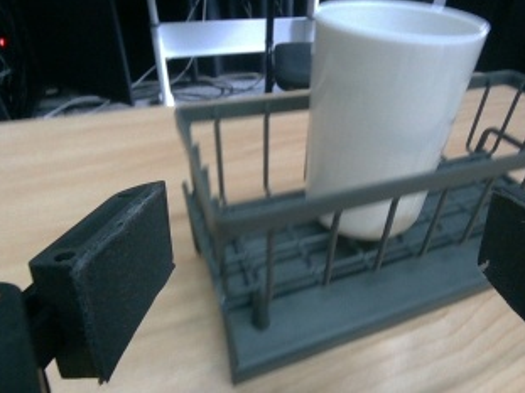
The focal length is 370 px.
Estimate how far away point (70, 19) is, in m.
1.446
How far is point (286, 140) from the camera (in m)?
0.380
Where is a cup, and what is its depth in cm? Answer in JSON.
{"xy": [395, 48], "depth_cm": 13.0}
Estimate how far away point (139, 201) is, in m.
0.083
